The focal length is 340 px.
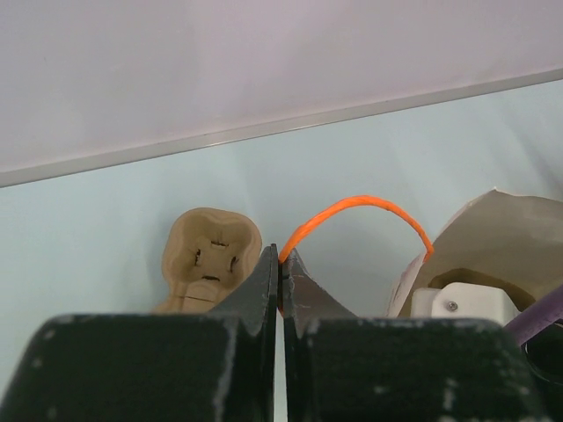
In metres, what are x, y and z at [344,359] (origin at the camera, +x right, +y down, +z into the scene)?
(0.006, 0.014, 0.032)

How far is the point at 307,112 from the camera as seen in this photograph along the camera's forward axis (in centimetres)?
55.9

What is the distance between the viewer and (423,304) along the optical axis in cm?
19.0

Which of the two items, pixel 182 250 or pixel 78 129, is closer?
pixel 182 250

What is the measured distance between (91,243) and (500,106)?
0.688 meters

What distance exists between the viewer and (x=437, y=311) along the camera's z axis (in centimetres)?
18.4

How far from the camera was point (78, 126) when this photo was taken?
444mm

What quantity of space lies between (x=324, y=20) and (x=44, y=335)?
17.80 inches

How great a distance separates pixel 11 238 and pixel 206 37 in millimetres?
353

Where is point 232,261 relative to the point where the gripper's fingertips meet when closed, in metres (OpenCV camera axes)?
(-0.063, 0.042, 0.279)

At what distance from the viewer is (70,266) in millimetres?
428

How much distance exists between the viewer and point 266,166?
51.0 cm

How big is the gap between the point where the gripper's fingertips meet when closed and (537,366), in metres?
0.168

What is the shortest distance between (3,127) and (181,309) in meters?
0.313

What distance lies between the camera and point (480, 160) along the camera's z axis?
0.549 m

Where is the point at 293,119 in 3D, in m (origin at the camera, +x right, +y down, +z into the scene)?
(0.014, -0.152, 0.553)

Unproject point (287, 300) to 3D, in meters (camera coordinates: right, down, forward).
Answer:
(0.001, 0.023, 0.090)

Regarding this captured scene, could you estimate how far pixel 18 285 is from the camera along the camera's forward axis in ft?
1.359

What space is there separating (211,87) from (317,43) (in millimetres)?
148

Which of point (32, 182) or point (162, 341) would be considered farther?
point (32, 182)

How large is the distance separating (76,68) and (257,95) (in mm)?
224

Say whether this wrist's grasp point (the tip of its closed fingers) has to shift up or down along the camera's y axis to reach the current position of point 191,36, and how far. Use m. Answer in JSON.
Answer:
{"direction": "up", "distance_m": 0.213}

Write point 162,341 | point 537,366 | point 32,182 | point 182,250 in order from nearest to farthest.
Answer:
point 162,341
point 537,366
point 182,250
point 32,182

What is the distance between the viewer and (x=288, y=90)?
50.3 cm

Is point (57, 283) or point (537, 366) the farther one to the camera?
point (57, 283)

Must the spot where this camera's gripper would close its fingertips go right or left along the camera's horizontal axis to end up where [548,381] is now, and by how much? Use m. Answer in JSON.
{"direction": "right", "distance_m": 0.148}

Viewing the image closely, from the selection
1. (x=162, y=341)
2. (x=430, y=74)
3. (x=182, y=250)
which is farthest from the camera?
(x=430, y=74)
